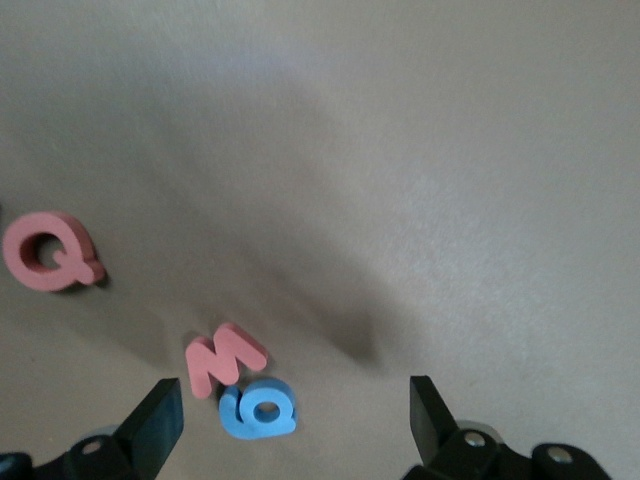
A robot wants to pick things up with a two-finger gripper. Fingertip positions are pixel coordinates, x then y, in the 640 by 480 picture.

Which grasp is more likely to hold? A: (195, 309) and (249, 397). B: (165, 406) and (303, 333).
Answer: B

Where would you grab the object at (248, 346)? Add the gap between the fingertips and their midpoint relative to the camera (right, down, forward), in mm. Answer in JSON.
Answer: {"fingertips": [[147, 385], [287, 300]], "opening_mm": 74, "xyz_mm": [-47, 45, 170]}

